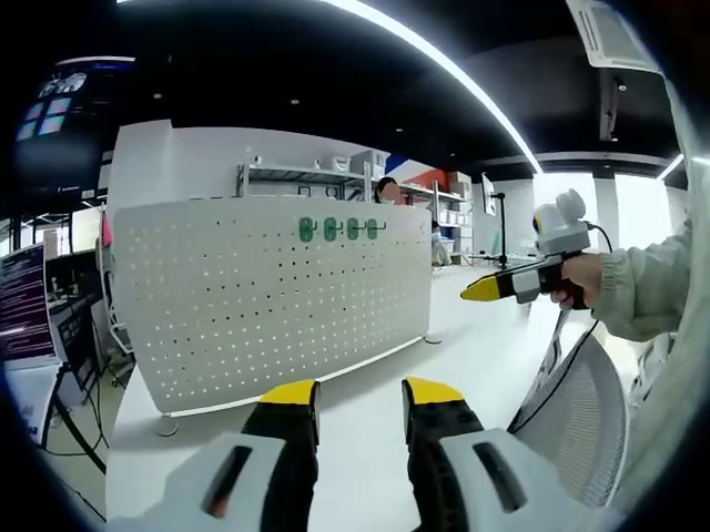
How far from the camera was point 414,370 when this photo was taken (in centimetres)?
49.0

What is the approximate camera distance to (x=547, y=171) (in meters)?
3.803

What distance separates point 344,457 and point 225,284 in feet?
1.051

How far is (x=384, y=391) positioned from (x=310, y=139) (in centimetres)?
335.1

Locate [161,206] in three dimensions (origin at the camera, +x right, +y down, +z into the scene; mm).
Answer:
(-300, -97, 254)

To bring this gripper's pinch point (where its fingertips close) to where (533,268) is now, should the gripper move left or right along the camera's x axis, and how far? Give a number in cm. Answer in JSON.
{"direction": "right", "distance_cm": 19.7}

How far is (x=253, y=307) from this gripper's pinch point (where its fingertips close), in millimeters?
298

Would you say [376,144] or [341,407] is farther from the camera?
[376,144]

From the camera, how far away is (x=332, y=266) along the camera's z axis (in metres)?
0.451

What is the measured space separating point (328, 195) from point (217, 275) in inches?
125.59

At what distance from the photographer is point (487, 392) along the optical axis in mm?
369

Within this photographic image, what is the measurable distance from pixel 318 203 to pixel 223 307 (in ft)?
0.819

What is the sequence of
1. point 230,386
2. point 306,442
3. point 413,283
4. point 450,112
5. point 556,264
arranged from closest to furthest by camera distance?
point 306,442 < point 556,264 < point 230,386 < point 413,283 < point 450,112

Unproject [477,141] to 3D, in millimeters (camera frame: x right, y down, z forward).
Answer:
(2211, -2402, 3473)

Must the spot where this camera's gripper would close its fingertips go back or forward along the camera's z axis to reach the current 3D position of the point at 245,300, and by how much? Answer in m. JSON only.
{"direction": "forward", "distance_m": 0.232}

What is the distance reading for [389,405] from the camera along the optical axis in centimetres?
37.7

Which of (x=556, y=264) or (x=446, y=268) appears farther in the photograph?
(x=446, y=268)

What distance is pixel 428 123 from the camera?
9.816ft

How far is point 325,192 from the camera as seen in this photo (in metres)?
3.262

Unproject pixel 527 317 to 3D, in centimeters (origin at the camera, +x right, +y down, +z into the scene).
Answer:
(64.8, 18.0, 71.9)

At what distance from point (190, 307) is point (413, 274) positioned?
0.509 meters

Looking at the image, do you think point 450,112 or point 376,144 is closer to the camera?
point 450,112

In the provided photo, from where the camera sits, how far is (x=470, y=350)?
55.0 centimetres

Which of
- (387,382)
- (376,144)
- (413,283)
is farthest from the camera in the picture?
(376,144)

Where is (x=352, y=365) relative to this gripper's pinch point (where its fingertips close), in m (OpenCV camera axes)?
(-0.012, 0.166, 0.385)

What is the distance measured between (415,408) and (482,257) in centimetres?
232.1

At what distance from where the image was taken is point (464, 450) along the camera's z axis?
0.048 metres
